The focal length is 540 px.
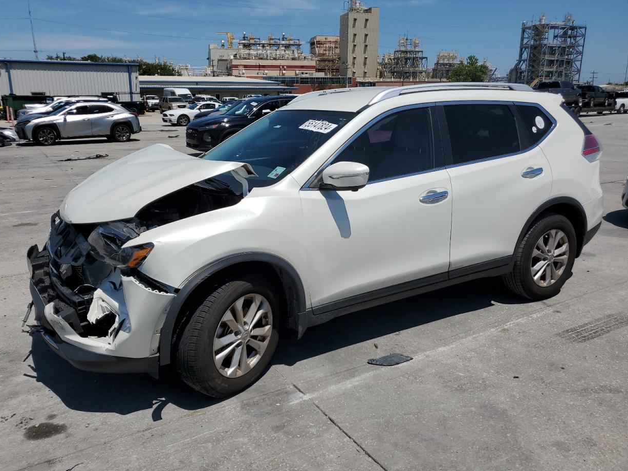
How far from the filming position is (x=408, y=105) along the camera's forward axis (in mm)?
4029

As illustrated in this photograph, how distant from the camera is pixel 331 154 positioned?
11.9 feet

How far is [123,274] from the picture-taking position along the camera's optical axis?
9.78 feet

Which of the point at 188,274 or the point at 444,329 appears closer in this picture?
the point at 188,274

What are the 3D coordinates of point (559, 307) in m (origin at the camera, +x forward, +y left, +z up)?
(4.82, -2.21, -0.65)

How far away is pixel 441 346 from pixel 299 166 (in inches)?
69.7

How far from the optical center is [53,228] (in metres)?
3.95

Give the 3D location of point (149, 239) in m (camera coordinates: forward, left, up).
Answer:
(2.97, 0.91, -0.02)

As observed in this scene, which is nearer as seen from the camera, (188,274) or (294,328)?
(188,274)

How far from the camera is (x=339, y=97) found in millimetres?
4360

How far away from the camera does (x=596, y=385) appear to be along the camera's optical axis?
3511 mm

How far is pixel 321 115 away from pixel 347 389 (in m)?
2.03

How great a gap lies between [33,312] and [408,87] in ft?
12.1

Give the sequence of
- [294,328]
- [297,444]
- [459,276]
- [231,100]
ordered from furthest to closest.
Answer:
[231,100], [459,276], [294,328], [297,444]

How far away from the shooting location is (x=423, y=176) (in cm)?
395

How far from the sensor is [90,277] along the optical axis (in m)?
3.38

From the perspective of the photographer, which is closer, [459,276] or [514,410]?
[514,410]

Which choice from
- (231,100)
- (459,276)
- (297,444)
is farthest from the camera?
(231,100)

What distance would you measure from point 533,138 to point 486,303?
1519mm

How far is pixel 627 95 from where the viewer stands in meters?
43.9

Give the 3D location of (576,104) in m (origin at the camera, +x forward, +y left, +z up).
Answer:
(37.39, -18.28, 9.10)

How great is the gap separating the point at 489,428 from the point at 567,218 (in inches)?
101

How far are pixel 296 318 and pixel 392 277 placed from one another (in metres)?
0.80
